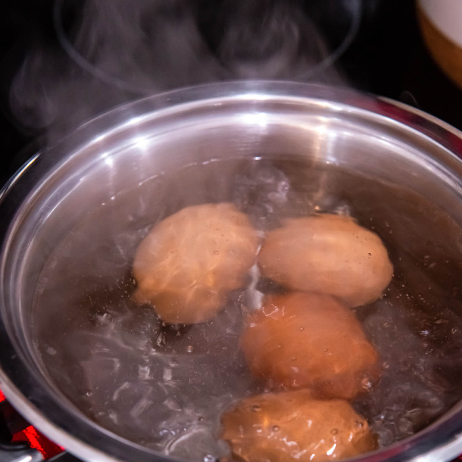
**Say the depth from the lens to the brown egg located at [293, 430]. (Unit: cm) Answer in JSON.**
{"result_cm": 35.0}

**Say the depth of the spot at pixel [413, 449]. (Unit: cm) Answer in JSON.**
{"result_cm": 31.1}

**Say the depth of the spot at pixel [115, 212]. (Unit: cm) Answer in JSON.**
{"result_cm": 43.1}

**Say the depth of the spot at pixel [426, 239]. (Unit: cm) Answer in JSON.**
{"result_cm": 42.0}

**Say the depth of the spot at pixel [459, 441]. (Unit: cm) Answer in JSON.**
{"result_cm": 31.3}

